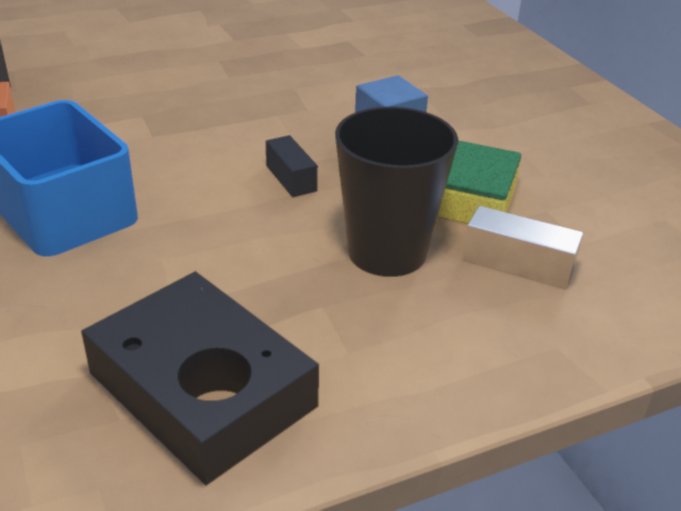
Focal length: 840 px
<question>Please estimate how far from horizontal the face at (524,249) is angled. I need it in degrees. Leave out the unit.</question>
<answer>90</answer>
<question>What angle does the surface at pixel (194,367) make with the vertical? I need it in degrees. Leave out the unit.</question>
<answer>0</answer>
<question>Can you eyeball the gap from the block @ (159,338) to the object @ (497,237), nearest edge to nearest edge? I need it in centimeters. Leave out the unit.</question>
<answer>18.1</answer>
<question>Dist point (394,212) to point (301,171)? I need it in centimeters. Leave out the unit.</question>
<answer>13.7</answer>
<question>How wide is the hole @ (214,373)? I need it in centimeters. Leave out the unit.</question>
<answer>4.2</answer>
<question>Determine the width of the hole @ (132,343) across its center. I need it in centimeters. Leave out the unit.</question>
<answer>1.1</answer>
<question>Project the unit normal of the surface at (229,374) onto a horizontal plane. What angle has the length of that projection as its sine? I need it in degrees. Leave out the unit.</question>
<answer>90</answer>
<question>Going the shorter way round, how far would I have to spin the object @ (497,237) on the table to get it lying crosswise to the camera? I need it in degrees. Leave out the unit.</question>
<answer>24</answer>
